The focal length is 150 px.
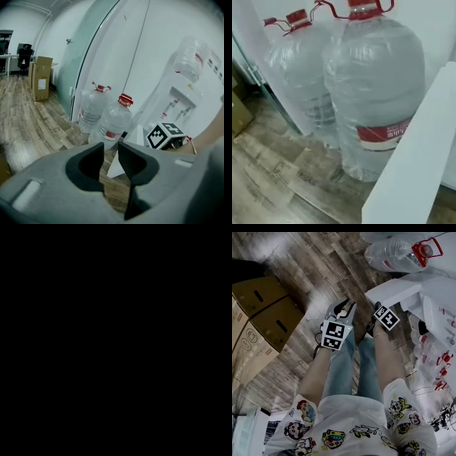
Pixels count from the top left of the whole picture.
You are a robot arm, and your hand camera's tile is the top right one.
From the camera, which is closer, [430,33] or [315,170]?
[430,33]

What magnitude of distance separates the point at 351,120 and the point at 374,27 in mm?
208

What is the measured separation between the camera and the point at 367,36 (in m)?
0.278

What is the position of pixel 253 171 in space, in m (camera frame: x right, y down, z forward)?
(-0.519, 0.288, 0.762)

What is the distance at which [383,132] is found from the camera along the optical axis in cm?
36.0

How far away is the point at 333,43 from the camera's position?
31.7 centimetres

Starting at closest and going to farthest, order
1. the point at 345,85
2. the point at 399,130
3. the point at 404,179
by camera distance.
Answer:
the point at 404,179 < the point at 345,85 < the point at 399,130

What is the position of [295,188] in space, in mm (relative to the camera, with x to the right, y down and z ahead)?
(-221, 303, 581)

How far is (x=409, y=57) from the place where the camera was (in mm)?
286

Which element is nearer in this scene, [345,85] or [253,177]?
[345,85]

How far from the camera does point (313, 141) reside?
29.99 inches

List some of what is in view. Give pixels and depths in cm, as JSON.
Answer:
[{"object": "white cabinet door", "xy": [413, 172], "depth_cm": 9.1}]

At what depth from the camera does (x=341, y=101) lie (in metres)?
0.359

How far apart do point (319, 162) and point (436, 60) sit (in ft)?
1.995

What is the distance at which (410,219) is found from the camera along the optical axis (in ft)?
0.231

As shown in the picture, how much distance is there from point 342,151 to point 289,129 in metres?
0.502

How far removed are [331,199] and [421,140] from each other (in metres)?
0.493

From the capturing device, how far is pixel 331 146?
2.240ft
